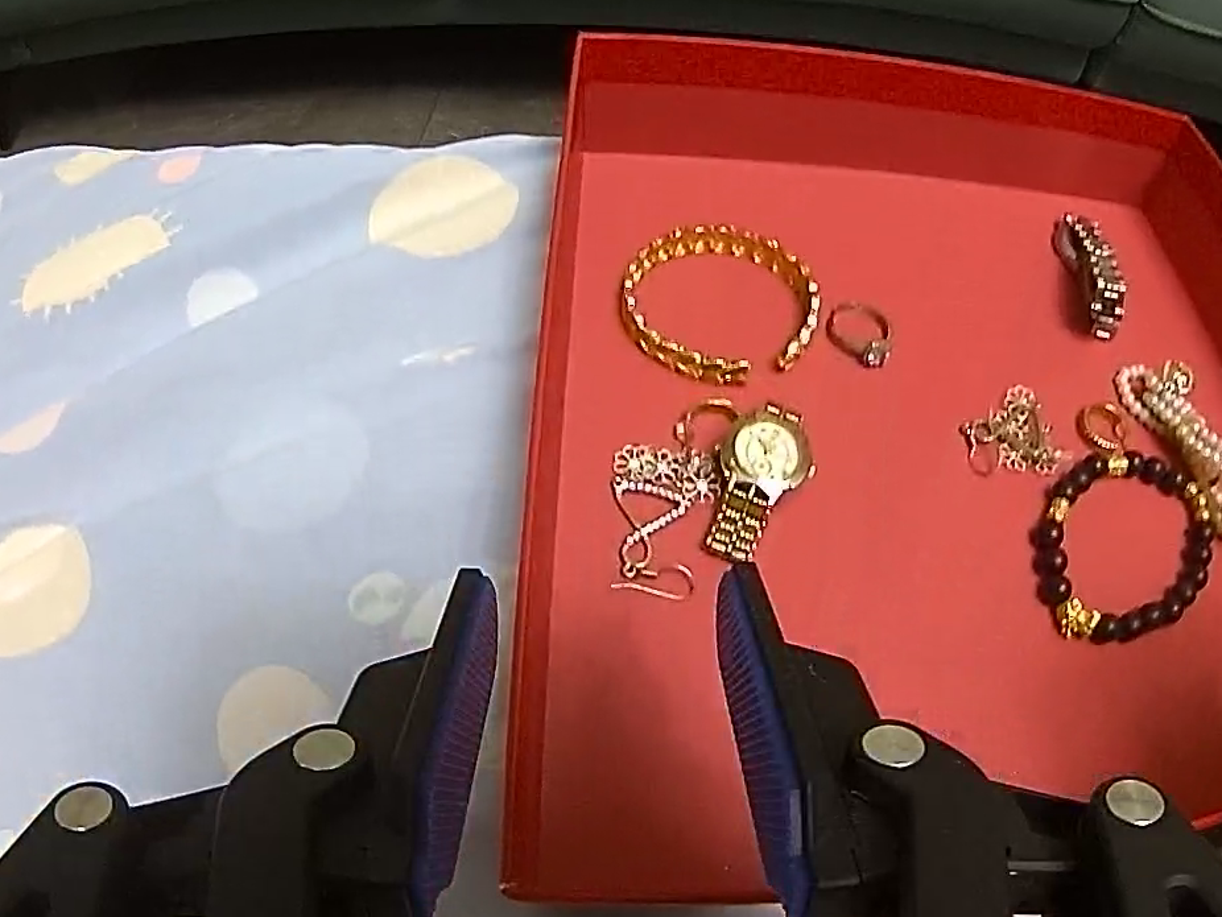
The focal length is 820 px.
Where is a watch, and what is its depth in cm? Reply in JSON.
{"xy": [762, 454], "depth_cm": 19.7}
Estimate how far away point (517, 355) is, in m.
0.23
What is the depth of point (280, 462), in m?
0.21
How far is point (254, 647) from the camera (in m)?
0.18
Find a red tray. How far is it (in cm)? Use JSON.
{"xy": [916, 186], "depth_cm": 28.3}
